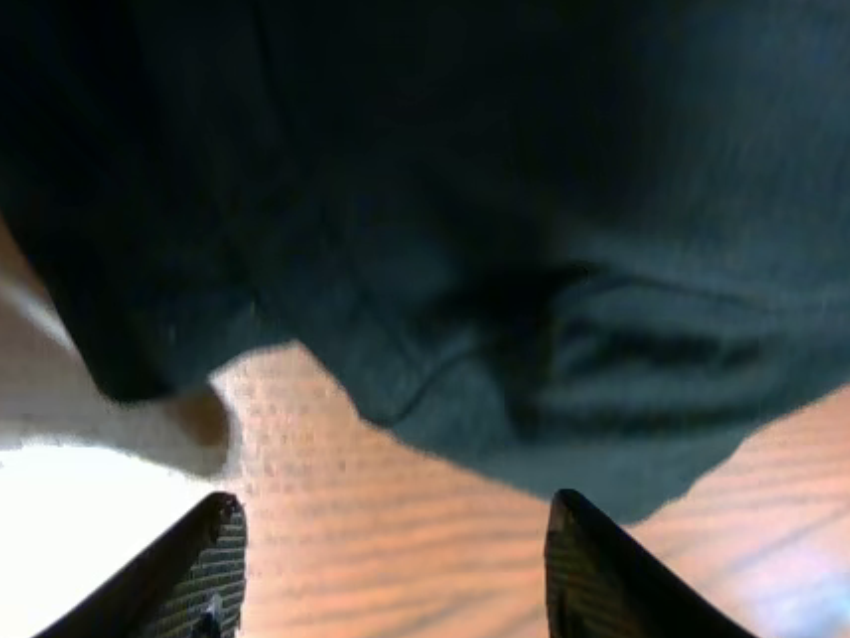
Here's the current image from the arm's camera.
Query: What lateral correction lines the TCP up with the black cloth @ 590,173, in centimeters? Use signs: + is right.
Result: 2.8
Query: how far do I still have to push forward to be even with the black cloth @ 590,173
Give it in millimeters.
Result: 12
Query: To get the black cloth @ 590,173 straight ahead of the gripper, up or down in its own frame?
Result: up
